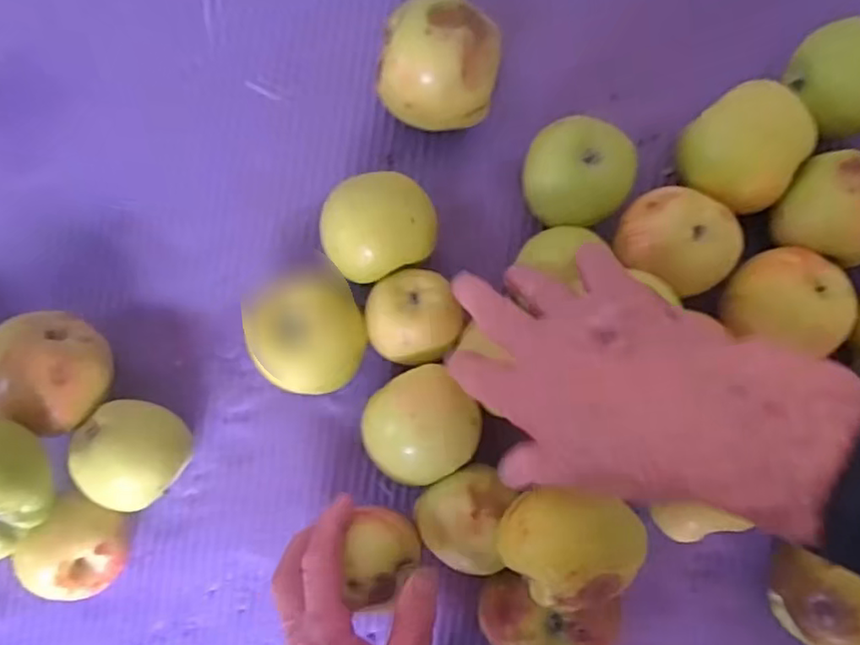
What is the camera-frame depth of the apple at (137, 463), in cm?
38.2
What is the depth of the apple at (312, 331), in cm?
37.6
